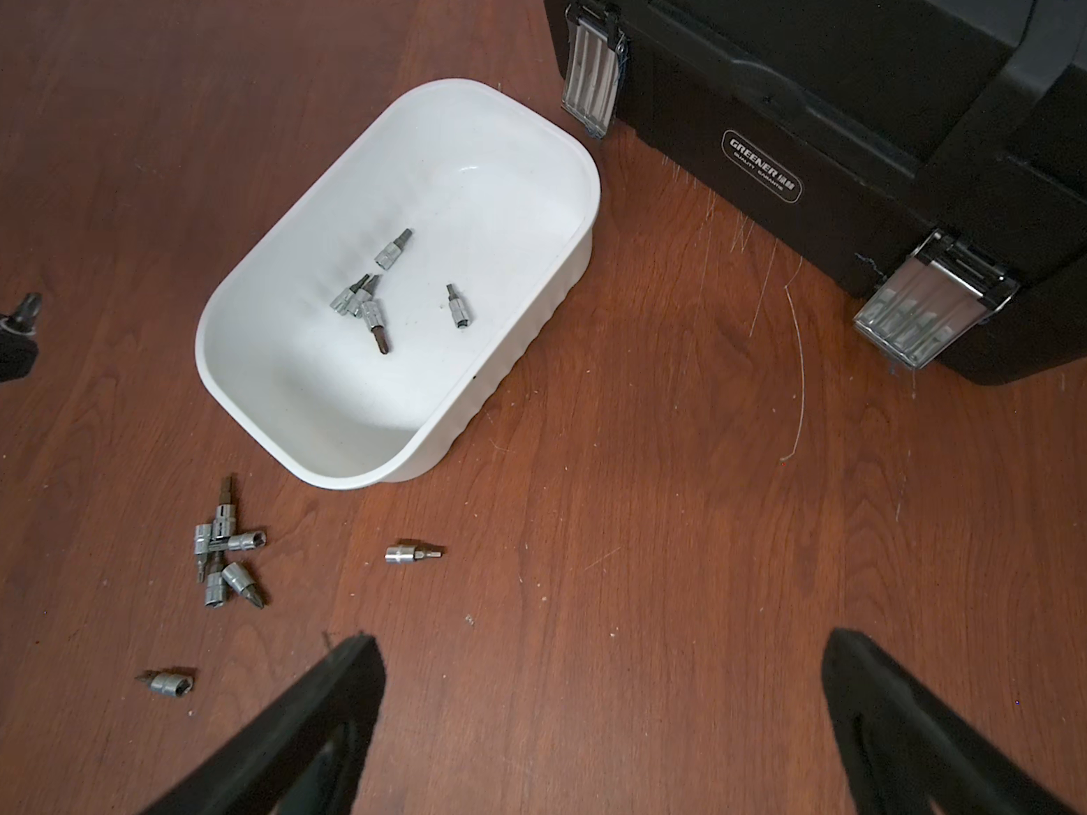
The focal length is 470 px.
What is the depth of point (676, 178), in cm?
35.4
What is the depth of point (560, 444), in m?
0.307
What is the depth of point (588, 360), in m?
0.321
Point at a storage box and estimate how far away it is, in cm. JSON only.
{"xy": [205, 333], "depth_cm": 27.7}
